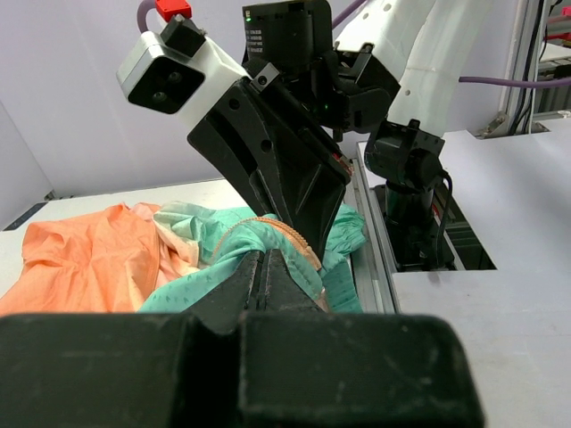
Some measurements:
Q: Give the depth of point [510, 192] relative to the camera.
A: 53.2 cm
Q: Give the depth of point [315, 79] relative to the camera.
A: 26.7 cm
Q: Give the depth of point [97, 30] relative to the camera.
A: 65.6 cm
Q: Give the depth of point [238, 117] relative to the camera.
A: 21.6 cm
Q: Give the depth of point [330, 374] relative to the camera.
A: 3.1 cm
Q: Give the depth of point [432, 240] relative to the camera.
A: 45.5 cm
